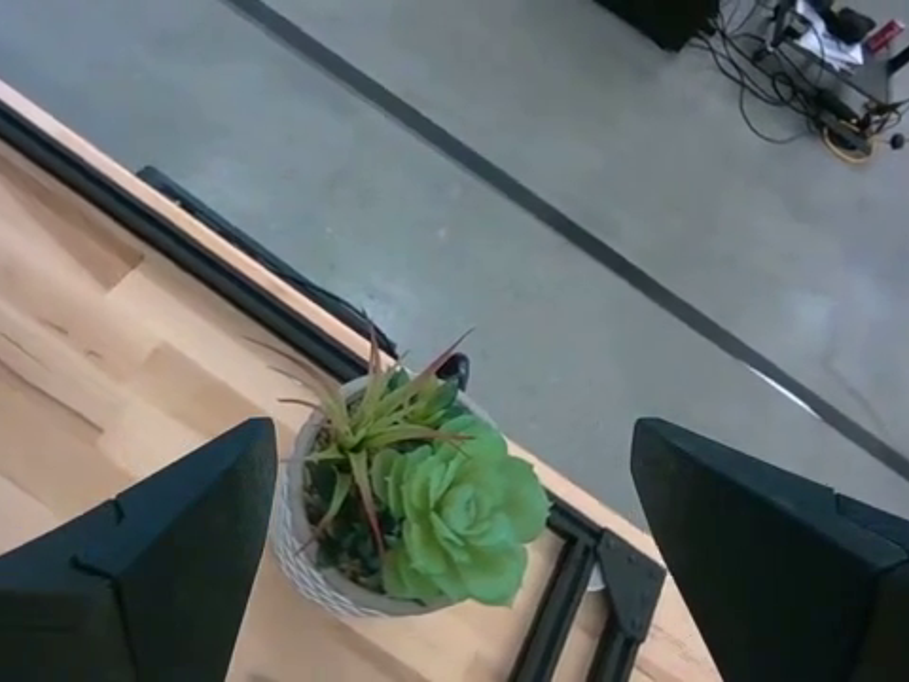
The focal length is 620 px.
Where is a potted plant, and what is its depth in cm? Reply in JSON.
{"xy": [409, 510], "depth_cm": 29.8}
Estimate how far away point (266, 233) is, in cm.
156.7
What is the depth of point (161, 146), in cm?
156.7
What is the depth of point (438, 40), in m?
2.10
